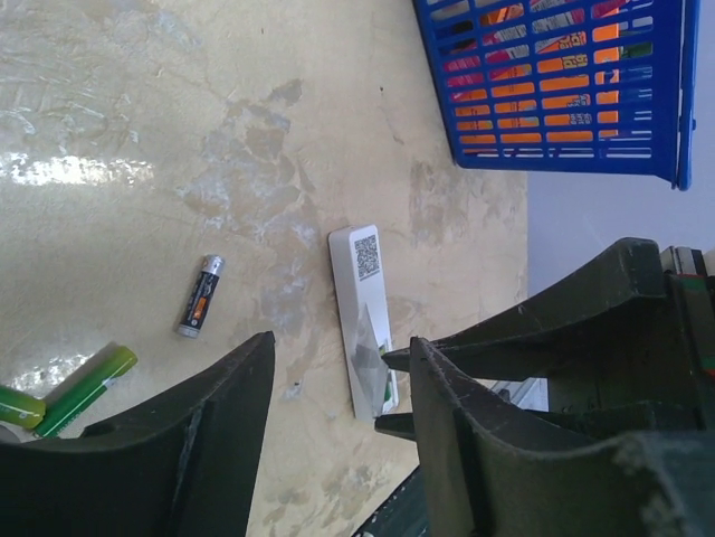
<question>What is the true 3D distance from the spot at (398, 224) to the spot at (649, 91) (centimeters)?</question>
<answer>21.6 cm</answer>
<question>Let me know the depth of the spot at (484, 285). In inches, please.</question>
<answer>I'd estimate 22.1 in.</answer>
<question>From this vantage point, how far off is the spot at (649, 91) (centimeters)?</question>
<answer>Its depth is about 32.4 cm.</answer>
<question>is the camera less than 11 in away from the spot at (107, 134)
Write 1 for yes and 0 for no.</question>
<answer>1</answer>
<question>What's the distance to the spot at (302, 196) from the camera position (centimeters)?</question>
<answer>Depth: 28.2 cm.</answer>
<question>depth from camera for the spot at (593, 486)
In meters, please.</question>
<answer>I'd say 0.038 m.</answer>
